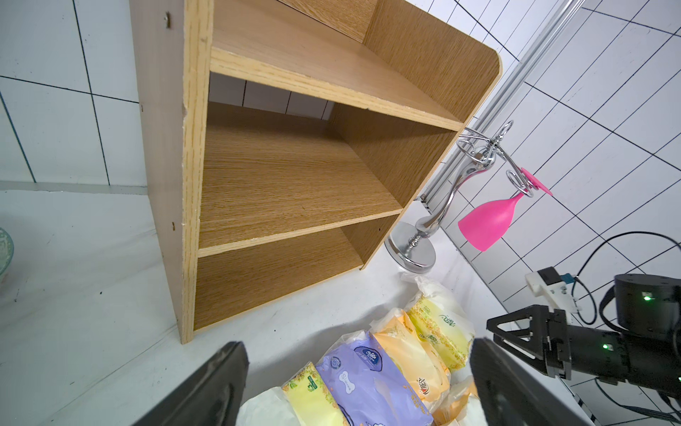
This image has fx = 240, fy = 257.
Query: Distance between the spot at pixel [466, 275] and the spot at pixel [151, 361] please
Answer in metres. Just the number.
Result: 0.671
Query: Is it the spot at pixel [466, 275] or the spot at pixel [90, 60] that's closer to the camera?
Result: spot at pixel [90, 60]
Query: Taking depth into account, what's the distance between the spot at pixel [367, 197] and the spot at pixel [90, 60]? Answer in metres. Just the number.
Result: 0.399
